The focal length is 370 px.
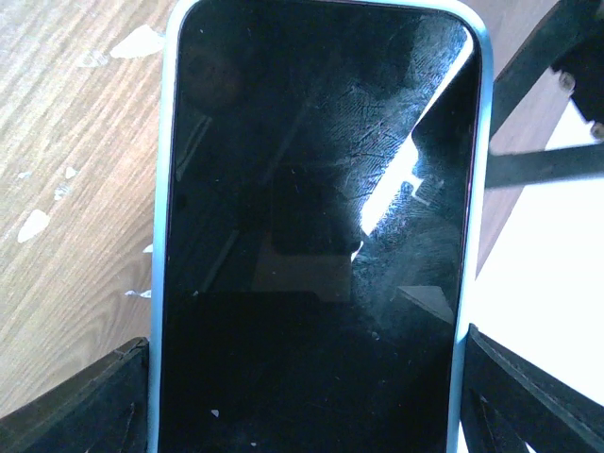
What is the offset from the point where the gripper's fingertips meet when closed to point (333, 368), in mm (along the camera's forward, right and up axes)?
(-9, 7, 0)

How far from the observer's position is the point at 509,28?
16.73 inches

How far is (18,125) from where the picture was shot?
17.4 cm

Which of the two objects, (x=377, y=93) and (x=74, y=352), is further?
(x=74, y=352)

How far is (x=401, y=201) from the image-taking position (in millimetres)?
83

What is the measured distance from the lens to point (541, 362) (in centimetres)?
51.7

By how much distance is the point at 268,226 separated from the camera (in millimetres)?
84

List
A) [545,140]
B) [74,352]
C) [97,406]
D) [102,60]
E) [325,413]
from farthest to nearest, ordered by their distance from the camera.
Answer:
1. [545,140]
2. [74,352]
3. [102,60]
4. [325,413]
5. [97,406]

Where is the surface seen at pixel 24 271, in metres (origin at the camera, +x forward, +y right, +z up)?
(0.192, -0.147, -0.023)

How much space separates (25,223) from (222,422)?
6.51 inches

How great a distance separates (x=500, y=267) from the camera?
60.7cm

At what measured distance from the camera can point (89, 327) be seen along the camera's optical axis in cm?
22.3

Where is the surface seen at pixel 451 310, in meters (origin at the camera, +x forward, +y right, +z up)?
(0.086, 0.034, -0.019)

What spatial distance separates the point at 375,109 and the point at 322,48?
0.018 m

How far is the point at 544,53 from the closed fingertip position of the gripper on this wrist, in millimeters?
122

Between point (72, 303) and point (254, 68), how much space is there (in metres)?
0.196

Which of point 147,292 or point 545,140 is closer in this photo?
point 147,292

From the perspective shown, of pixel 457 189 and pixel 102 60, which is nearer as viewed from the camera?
pixel 457 189

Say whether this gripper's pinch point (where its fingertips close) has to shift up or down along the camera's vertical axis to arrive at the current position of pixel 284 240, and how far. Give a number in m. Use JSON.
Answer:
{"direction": "up", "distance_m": 0.030}

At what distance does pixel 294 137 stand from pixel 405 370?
0.060 metres

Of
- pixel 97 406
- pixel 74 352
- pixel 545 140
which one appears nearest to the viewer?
pixel 97 406

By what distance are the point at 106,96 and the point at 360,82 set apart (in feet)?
0.542

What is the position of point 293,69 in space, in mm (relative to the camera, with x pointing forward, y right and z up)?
(82, -2, 36)

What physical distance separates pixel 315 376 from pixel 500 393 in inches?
1.53

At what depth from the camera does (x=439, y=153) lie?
0.273ft

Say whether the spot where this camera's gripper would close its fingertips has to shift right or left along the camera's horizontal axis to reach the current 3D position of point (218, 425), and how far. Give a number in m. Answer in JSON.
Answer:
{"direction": "left", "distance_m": 0.021}

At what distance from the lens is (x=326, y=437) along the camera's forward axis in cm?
8.9
